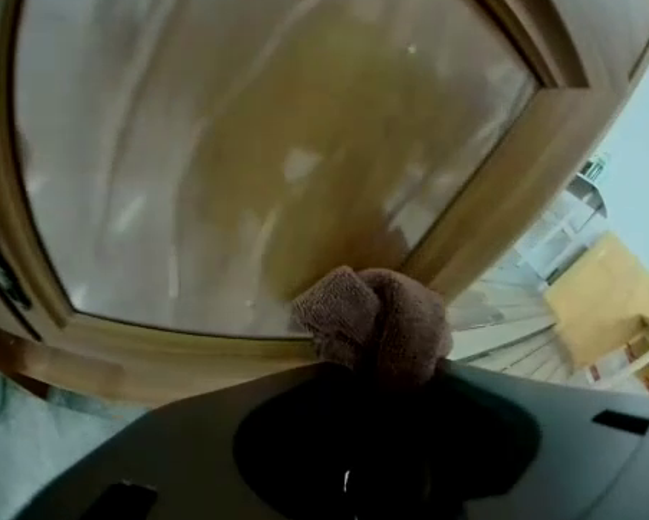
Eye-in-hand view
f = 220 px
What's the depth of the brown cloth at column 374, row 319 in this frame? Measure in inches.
I'd estimate 3.2 inches.

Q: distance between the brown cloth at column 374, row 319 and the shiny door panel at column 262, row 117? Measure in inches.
Around 3.0 inches, point to point.

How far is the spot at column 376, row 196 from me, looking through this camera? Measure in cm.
Roughly 7.3 centimetres from the viewpoint.

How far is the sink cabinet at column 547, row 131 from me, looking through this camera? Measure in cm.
The sink cabinet at column 547, row 131 sits about 4.7 centimetres away.

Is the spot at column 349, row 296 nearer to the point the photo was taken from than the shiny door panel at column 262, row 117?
No

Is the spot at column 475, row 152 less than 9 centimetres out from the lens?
Yes

